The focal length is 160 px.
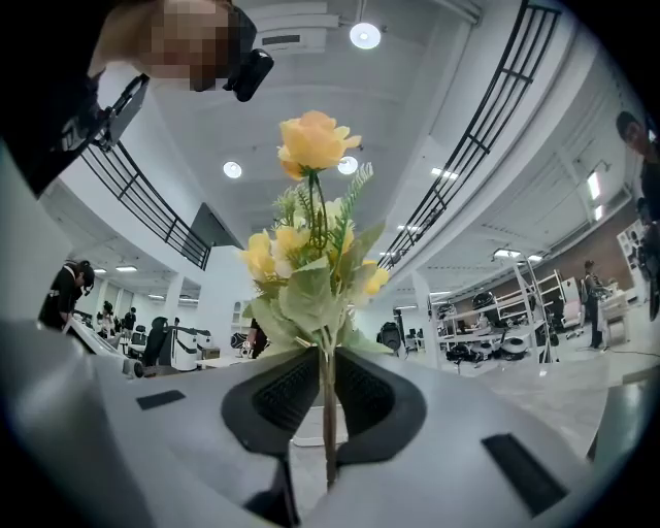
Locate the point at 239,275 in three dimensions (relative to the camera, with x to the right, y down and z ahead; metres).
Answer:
(-2.419, 0.203, 3.855)

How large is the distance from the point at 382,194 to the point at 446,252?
3394 mm

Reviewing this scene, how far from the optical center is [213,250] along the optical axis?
429.3 centimetres

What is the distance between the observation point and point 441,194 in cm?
269.1

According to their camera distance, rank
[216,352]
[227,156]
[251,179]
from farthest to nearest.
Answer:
[251,179] > [227,156] > [216,352]

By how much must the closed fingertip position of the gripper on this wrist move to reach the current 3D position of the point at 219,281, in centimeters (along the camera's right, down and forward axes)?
(-308.7, 30.2, 372.3)

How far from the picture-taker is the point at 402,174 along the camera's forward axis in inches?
161.47

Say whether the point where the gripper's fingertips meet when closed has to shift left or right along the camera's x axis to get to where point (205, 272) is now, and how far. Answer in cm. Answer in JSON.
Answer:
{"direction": "left", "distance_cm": 372.9}

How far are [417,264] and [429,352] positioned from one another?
1.885m

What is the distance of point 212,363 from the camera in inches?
46.83

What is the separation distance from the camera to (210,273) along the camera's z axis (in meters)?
3.949

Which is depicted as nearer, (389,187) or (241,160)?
(241,160)

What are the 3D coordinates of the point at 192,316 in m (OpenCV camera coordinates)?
(-5.704, 1.984, 5.089)

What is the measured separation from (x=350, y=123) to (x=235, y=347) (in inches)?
232.14

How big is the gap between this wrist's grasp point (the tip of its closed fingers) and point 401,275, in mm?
4269

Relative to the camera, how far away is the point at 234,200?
511.0 cm

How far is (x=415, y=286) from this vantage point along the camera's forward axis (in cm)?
330.2

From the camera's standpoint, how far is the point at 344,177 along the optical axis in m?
4.955

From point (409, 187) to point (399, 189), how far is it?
1.686 feet

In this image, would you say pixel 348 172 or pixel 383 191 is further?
pixel 383 191

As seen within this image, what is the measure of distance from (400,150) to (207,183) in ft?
19.456

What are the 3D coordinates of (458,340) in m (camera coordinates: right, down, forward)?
(2.259, 1.276, 2.137)

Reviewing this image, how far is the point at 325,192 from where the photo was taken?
5.552m

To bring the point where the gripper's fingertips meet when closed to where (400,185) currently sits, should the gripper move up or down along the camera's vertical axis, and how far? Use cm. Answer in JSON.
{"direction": "up", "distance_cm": 269.9}

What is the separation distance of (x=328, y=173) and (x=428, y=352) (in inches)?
226.92

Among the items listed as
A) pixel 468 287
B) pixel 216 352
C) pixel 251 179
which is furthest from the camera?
pixel 251 179

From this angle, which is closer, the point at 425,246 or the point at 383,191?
the point at 425,246
